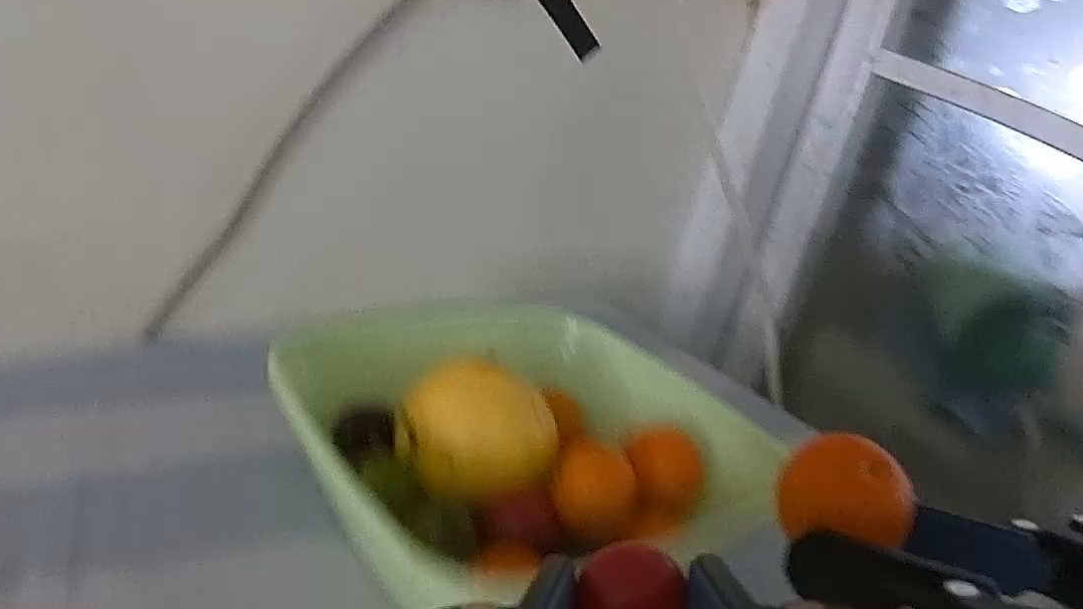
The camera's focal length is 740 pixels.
Operator: For the red fruit @ x=628, y=587 and the pale green basket, whose distance to the camera is larger?
Robot: The pale green basket.
Operator: what depth is the orange fruit @ x=666, y=462 at
Robot: 0.299 meters.
Operator: In this picture, how far from the camera is the large yellow fruit @ x=478, y=434?
Robot: 0.264 meters.
